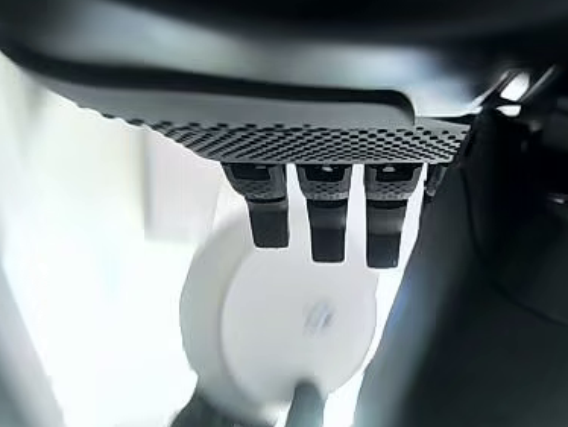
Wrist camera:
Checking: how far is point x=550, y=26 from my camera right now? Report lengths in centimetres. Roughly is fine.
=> 5
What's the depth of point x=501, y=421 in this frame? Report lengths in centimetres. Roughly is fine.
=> 6
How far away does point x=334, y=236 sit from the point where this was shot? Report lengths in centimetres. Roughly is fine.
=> 19
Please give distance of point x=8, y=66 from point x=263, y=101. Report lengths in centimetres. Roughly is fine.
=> 32
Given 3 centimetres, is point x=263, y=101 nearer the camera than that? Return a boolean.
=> False
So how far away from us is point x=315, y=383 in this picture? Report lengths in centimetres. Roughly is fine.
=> 32
